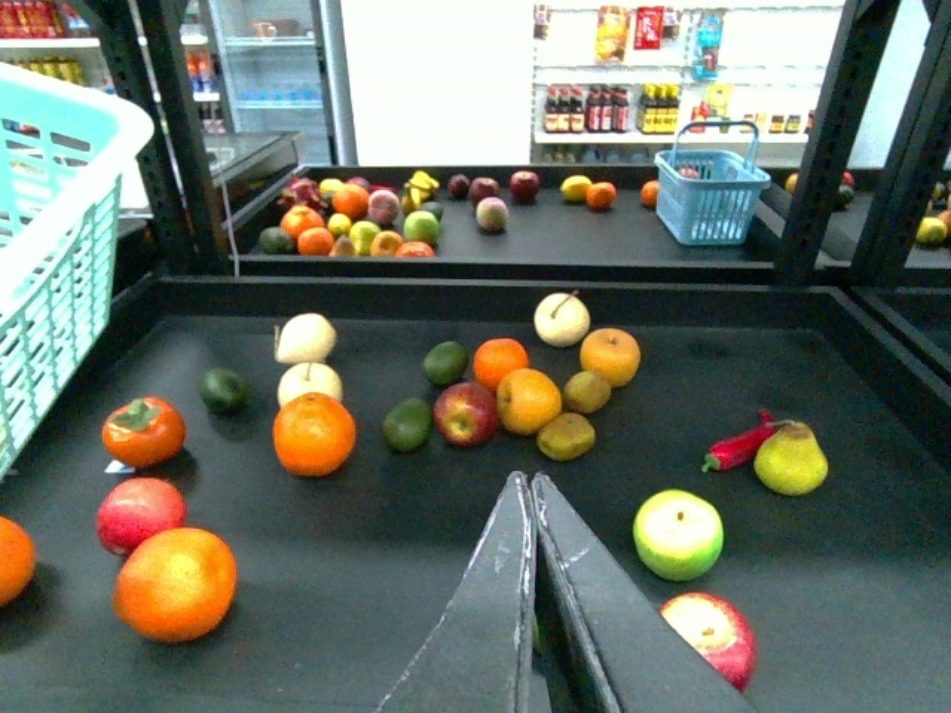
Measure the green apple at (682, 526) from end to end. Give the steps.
Real size ~ 8.8 cm
Edges: (652, 572), (702, 498)
Size in the image = sqrt((702 - 652)**2 + (572 - 498)**2) = 89 px
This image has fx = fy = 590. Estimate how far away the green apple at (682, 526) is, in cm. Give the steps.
Distance = focal length * real size / size in the image = 590 * 8.8 / 89 = 58.3 cm
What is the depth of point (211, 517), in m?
0.66
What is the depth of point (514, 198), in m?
1.73
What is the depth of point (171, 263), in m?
1.07
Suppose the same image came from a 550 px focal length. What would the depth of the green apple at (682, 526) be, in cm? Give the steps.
Distance = focal length * real size / size in the image = 550 * 8.8 / 89 = 54.4 cm
